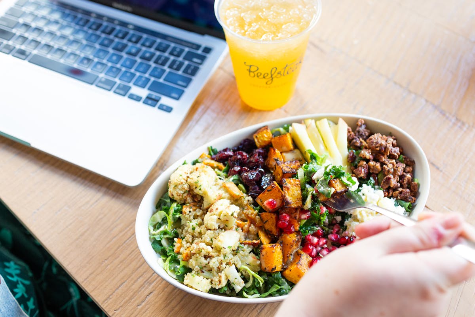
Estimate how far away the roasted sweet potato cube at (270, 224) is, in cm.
65.4
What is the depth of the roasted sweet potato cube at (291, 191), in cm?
64.9
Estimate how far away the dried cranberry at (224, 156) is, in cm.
69.2
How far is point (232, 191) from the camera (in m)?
0.664
